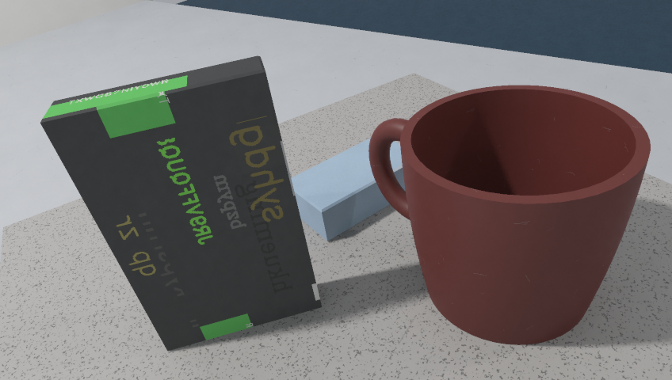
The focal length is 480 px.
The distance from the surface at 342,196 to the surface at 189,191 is 9.4cm.
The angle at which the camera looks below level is 35 deg.
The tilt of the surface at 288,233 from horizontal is 90 deg.
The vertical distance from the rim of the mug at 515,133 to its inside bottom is 6.5cm.
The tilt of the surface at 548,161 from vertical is 5 deg.
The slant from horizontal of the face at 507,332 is 81 deg.
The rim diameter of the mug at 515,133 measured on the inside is 7.3cm.
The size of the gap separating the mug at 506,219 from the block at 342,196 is 1.3cm.
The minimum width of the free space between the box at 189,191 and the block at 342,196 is 2.9cm.
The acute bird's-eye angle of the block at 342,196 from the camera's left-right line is 36 deg.
